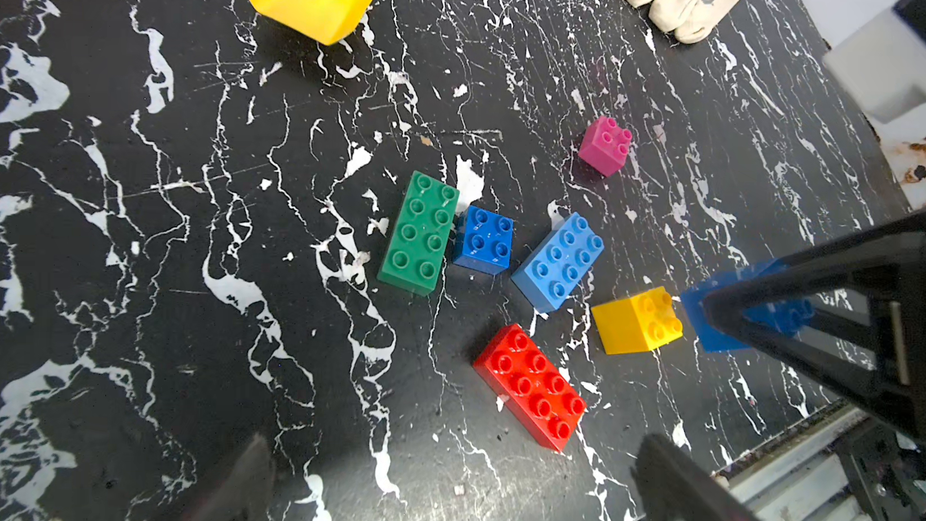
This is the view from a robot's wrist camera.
What is the distance between the pink brick near [605, 147] and the green brick near [410, 269], measured point to point (centimeters)? Round it. Answer in a sentence. distance from the pink brick near [605, 147] to the green brick near [410, 269] is roughly 18 centimetres
In this image, is the pink brick near [605, 147] narrower than 2 centimetres? Return a boolean. False
Edge to edge, how wide is the green brick near [410, 269] (centimeters)? Round it. Answer in a sentence. Measured across, the green brick near [410, 269] comes to 3 centimetres.
Of the pink brick near [605, 147] and the green brick near [410, 269], which lies nearer to the camera? Answer in a sentence. In this photo, of the pink brick near [605, 147] and the green brick near [410, 269], the one closer to the camera is the green brick.
In the real world, how long is the green brick near [410, 269] (centimeters)? Round it. Answer in a sentence. Measured end to end, the green brick near [410, 269] is approximately 7 centimetres.
